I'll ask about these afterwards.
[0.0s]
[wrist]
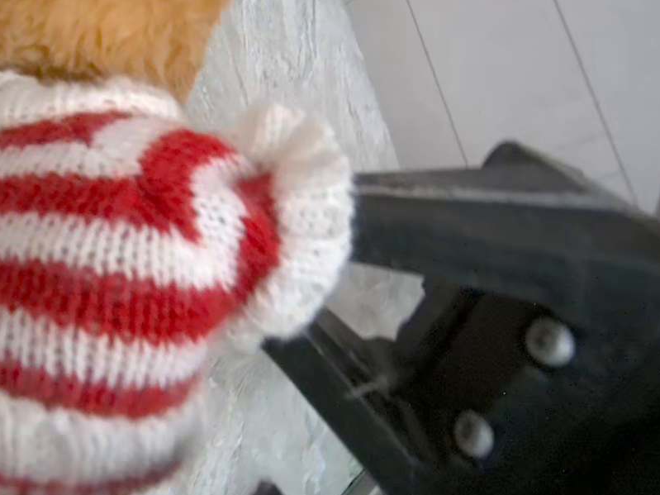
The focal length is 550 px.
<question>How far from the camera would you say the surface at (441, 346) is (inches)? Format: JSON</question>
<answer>{"answer_in": 5.3}</answer>
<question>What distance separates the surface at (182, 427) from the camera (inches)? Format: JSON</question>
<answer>{"answer_in": 3.4}</answer>
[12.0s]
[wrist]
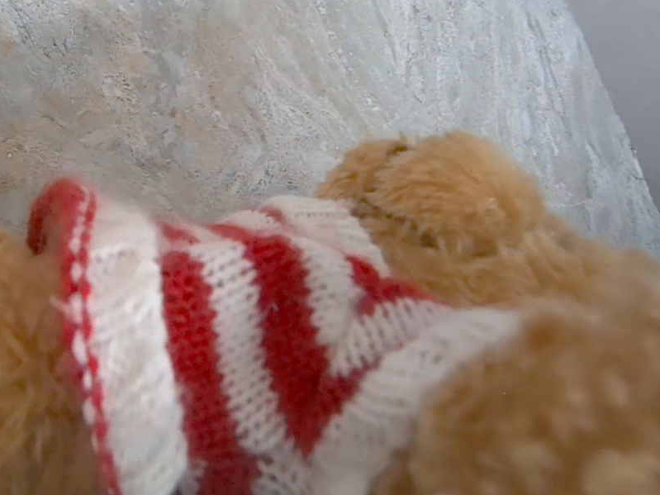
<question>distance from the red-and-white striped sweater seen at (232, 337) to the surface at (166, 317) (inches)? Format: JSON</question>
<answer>{"answer_in": 0.4}</answer>
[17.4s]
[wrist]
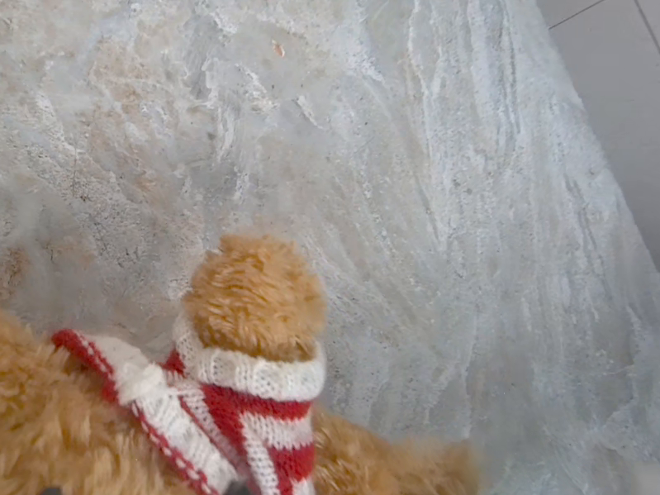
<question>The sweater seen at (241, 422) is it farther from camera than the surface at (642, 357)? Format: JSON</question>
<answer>{"answer": false}</answer>
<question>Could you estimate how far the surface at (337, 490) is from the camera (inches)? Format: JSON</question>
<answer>{"answer_in": 8.2}</answer>
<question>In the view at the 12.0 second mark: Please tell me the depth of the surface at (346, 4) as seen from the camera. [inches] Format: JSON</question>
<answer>{"answer_in": 14.4}</answer>
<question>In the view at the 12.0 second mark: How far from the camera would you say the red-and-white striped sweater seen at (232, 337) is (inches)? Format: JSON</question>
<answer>{"answer_in": 3.5}</answer>
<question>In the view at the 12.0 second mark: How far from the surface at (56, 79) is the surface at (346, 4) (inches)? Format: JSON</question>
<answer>{"answer_in": 8.2}</answer>
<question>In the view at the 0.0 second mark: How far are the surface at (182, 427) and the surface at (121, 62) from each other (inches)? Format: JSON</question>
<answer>{"answer_in": 2.7}</answer>
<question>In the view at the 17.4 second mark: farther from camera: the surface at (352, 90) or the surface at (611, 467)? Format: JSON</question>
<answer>{"answer": "surface at (611, 467)"}</answer>
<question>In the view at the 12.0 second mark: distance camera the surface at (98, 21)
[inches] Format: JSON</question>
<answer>{"answer_in": 9.3}</answer>
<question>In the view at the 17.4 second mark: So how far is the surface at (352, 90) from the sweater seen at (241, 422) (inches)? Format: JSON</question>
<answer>{"answer_in": 11.3}</answer>
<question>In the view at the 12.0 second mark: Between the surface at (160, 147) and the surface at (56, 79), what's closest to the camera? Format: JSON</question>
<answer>{"answer": "surface at (56, 79)"}</answer>
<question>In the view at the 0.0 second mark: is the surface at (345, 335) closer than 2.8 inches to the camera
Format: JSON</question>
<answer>{"answer": false}</answer>
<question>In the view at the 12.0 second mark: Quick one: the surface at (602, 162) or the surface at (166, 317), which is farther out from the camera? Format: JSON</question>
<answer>{"answer": "surface at (602, 162)"}</answer>
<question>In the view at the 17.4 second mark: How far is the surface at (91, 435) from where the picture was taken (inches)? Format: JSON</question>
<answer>{"answer_in": 5.5}</answer>
